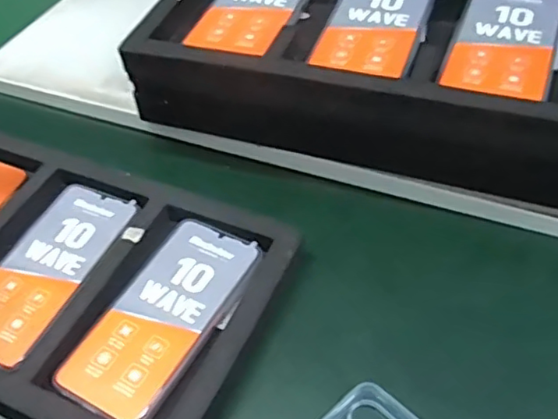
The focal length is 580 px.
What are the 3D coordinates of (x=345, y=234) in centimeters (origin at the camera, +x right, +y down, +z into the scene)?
(5.6, 2.3, 50.0)

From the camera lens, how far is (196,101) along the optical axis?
0.523 metres

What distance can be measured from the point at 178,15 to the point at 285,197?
18.8cm

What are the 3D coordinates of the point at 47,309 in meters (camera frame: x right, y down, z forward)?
(-0.179, 0.078, 0.437)

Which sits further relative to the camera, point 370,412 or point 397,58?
point 397,58

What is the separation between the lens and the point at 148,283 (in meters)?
0.446

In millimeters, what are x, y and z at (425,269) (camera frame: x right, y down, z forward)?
(117, 50, 472)

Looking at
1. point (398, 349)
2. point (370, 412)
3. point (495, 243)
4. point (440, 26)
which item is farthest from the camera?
point (440, 26)

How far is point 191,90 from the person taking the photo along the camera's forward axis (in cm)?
51.0

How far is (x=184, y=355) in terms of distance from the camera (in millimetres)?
403

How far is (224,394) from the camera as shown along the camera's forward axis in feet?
1.259

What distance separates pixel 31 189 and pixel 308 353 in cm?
29.0

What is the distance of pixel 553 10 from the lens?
0.521 m

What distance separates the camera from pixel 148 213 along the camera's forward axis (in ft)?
1.602

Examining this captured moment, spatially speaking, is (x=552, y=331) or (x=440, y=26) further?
(x=440, y=26)

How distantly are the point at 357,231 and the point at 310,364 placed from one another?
0.441ft

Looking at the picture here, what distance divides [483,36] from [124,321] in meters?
0.368

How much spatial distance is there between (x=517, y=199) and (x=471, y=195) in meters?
0.035

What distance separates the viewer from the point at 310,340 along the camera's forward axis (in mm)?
428

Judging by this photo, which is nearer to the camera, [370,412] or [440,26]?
[370,412]

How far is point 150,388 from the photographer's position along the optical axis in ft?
1.271

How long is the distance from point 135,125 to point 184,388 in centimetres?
30.4

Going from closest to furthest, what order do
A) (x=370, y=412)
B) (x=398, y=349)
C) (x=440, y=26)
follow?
(x=370, y=412) → (x=398, y=349) → (x=440, y=26)
